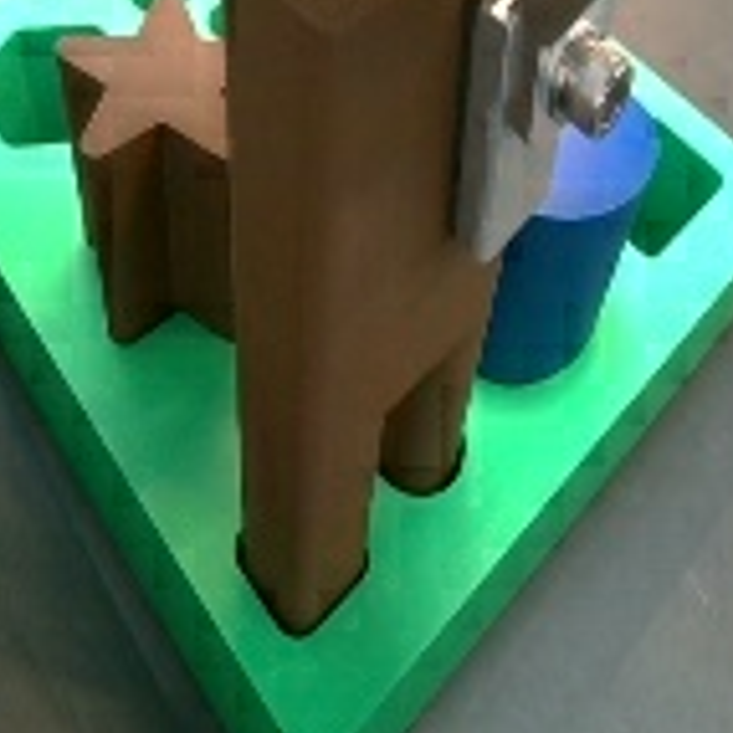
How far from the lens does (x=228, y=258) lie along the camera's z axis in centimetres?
20.5

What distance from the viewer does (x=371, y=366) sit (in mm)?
147

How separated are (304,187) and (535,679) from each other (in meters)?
0.165

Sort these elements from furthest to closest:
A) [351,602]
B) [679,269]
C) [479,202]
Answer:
[679,269]
[351,602]
[479,202]

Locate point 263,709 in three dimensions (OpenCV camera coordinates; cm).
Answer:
(-2.3, 5.7, 18.2)

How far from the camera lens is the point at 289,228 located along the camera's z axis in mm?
121

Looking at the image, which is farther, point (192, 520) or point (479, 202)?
point (192, 520)

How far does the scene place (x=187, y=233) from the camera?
20.8 cm

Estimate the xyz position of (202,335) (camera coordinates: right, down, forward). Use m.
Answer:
(-0.045, -0.007, 0.223)

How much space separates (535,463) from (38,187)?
15.9cm

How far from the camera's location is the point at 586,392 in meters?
0.231

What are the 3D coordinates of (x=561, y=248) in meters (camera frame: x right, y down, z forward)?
(0.047, -0.022, 0.194)

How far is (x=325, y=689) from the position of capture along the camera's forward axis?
7.20 inches

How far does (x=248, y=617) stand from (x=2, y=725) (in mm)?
54

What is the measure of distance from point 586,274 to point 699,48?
26.0 centimetres

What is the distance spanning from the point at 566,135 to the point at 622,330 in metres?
0.061

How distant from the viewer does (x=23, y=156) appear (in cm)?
24.7

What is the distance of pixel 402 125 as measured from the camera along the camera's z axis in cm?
11.8

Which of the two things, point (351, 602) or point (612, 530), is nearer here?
point (351, 602)

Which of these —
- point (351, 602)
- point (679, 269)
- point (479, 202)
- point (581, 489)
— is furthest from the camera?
point (679, 269)

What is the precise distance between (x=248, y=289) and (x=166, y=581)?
0.298ft

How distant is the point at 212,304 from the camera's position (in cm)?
21.8
